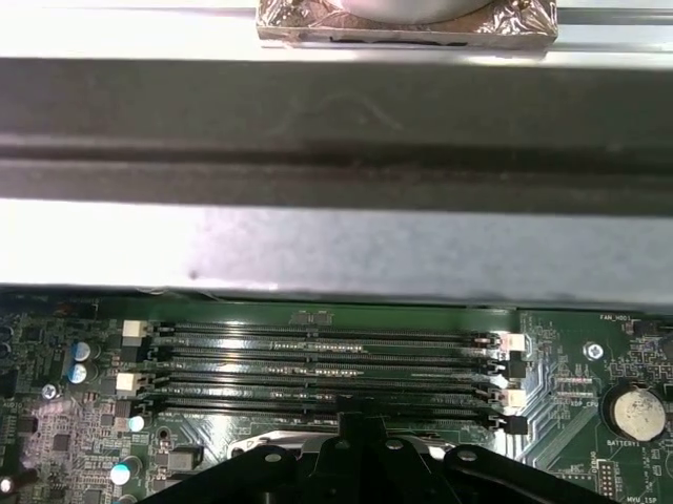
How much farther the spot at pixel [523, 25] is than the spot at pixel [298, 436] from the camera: 46 mm.
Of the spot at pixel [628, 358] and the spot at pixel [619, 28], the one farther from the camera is the spot at pixel [619, 28].
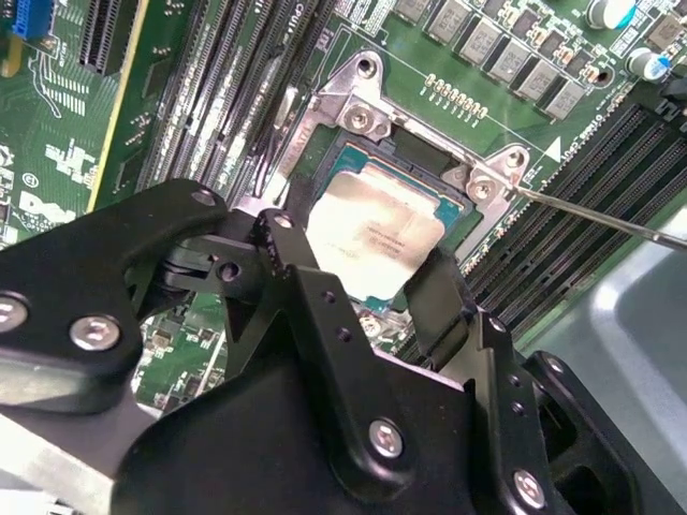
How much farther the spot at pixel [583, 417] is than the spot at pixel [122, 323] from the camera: 34 mm.
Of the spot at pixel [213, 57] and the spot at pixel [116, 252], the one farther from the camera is the spot at pixel [213, 57].
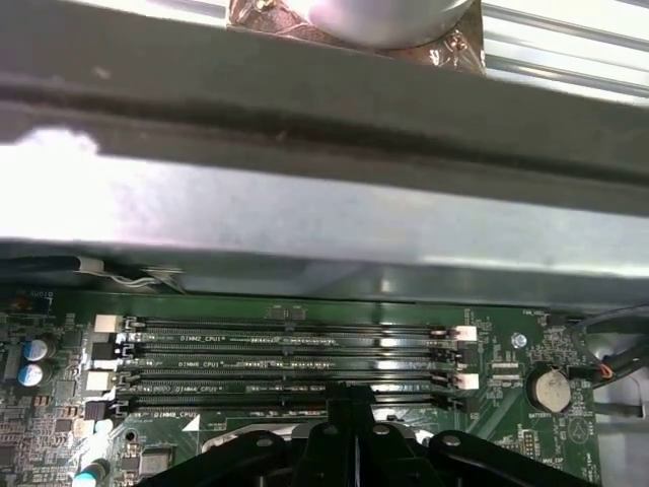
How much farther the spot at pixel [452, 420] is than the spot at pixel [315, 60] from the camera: 155 mm.
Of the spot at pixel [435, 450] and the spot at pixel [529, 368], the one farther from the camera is the spot at pixel [529, 368].
